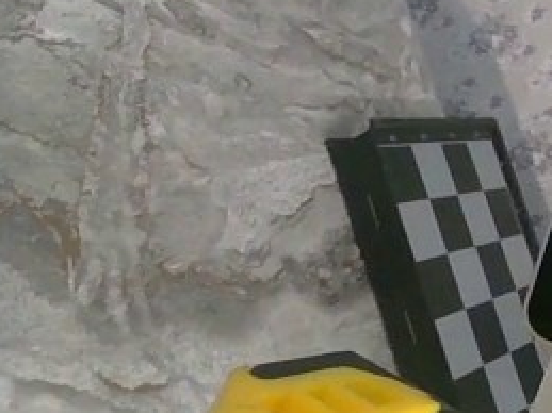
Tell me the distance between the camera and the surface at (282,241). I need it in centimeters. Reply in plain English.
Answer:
I'd say 52 cm.
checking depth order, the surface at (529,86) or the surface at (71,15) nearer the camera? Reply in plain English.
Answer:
the surface at (71,15)
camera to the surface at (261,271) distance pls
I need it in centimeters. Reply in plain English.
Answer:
Around 49 cm.
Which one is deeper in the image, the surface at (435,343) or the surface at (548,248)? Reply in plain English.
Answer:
The farther one is the surface at (435,343).
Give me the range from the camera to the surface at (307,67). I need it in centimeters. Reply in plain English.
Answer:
About 59 cm.
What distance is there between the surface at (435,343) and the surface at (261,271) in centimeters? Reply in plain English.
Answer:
They're about 13 cm apart.
